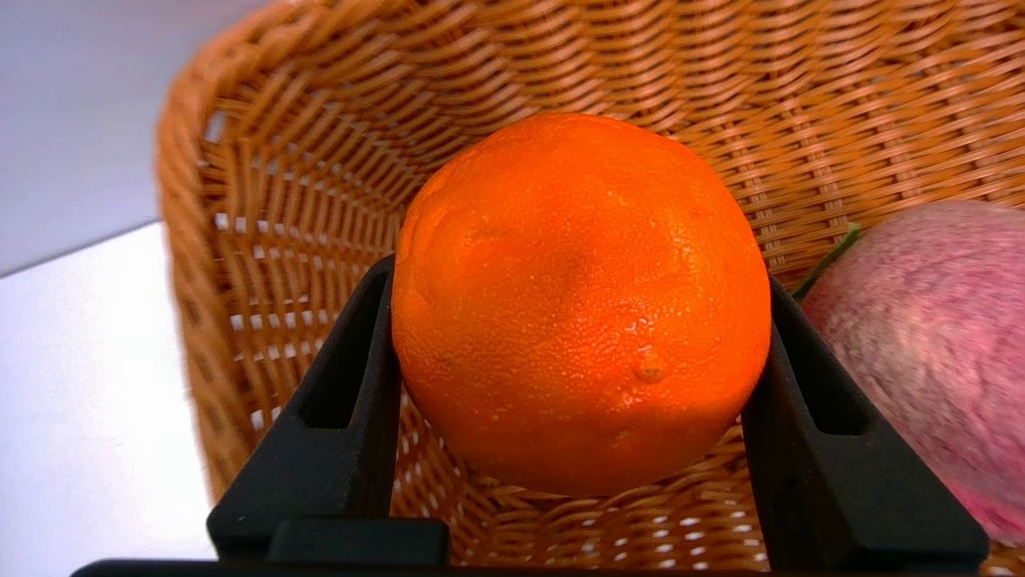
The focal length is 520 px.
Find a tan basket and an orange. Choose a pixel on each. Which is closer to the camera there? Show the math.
Tan basket: pixel (845, 102), depth ≈ 17.7 cm
Orange: pixel (581, 317), depth ≈ 7.0 cm
Depths: 7.0 < 17.7
Answer: orange
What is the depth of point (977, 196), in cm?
16.7
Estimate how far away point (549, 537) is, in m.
0.173
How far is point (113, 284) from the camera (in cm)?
24.6
